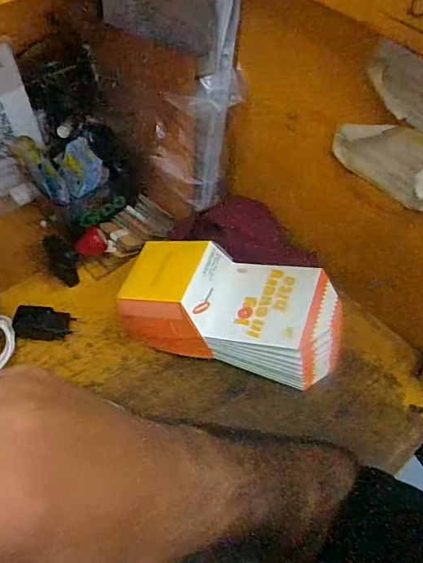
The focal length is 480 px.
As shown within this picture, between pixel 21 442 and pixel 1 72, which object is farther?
pixel 1 72

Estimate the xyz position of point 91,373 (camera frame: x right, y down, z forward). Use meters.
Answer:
(-0.140, 0.108, 0.560)

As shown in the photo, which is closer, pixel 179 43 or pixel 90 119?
pixel 179 43

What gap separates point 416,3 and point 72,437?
353mm

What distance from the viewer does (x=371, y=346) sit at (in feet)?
1.886

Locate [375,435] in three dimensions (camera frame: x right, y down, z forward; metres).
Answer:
(0.188, 0.176, 0.530)

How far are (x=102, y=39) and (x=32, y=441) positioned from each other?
1.949 ft

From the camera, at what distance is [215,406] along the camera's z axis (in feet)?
1.807

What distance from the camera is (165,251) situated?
0.564 m

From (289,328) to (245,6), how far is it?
364 mm

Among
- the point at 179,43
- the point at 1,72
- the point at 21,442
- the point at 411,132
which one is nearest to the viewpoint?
the point at 21,442

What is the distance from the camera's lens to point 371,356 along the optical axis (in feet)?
1.870

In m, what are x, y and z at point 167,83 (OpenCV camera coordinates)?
(-0.051, -0.232, 0.583)

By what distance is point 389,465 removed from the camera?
1.682 feet

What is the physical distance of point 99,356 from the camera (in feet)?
1.892

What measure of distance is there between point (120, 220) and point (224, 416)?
30.4 centimetres

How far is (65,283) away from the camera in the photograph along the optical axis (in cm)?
64.7

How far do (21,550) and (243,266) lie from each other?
1.453 feet

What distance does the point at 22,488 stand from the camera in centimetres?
14.7

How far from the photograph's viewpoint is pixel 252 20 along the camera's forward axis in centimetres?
55.7

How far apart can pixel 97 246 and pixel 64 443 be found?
1.653ft

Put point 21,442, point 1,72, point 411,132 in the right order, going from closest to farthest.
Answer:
point 21,442 < point 411,132 < point 1,72

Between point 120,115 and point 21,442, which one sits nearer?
point 21,442
